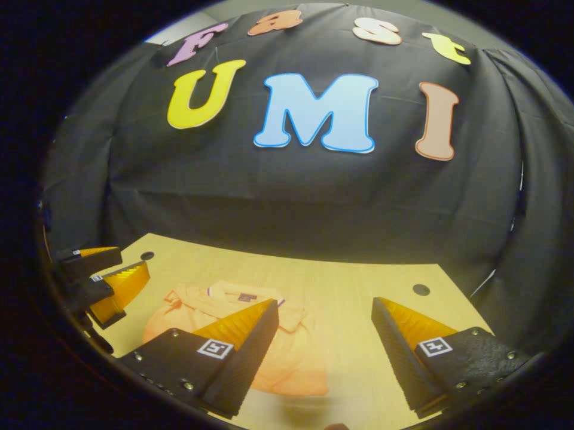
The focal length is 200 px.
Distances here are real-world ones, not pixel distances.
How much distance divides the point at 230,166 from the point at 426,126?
1.978 feet

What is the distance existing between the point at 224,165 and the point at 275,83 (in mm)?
329

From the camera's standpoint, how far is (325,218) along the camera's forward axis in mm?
548

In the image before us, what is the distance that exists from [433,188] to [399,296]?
381mm

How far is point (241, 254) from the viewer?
1.915ft

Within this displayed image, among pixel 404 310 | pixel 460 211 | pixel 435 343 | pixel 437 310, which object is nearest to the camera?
pixel 435 343

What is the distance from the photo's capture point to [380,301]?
0.12 metres

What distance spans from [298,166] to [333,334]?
47.0cm

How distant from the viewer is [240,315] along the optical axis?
11.9 cm

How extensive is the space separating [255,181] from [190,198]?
10.22 inches

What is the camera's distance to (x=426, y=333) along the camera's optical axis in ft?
0.22

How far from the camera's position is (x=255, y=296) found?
0.39 m

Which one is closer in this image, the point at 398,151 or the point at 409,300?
the point at 409,300

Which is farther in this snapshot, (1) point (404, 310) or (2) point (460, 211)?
(2) point (460, 211)

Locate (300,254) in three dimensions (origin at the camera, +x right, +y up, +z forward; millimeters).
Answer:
(40, -143, 597)

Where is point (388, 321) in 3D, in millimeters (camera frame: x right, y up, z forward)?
(63, -80, 95)

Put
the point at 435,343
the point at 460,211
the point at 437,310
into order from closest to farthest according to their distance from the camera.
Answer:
the point at 435,343 < the point at 437,310 < the point at 460,211

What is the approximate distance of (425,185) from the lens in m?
0.46

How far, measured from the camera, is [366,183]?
0.50 meters

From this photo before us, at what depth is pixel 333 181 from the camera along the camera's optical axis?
51.2 centimetres

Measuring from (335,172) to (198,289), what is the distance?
0.50 meters

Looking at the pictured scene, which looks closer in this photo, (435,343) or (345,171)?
(435,343)

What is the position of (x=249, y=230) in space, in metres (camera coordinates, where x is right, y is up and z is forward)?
(-0.123, -0.056, 0.606)
